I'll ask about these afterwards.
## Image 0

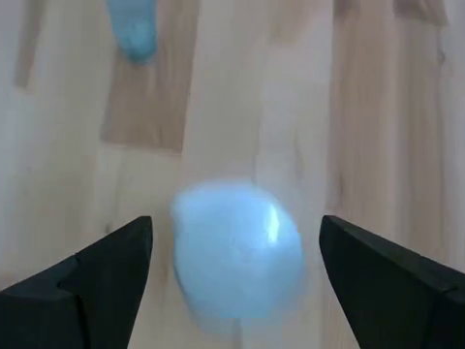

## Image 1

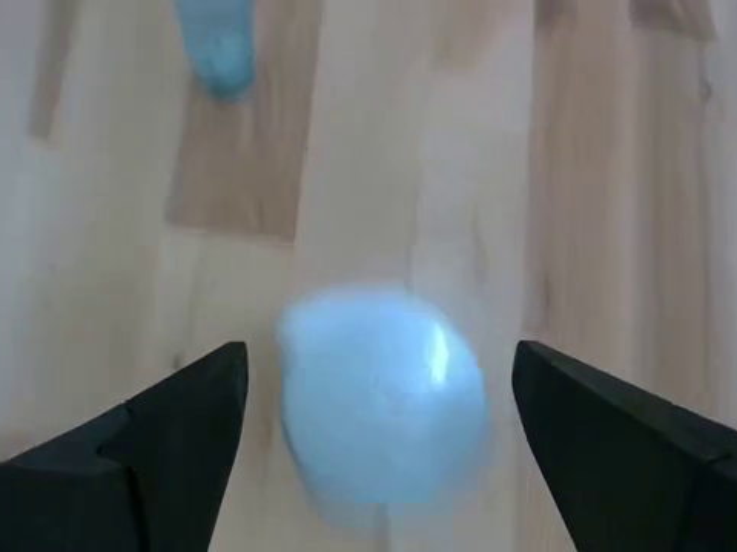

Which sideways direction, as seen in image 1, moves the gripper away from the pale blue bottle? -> right
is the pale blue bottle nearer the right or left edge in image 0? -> left
